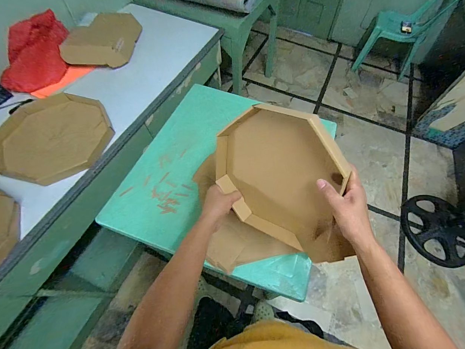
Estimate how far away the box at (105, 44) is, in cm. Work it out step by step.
Endpoints: (62, 42), (137, 42)
True size ~ 30.9 cm
Size in pixels = 137 - 62 = 75 px
Focal length ~ 230 px
Depth = focal length * true size / size in pixels = 230 * 30.9 / 75 = 94.8 cm
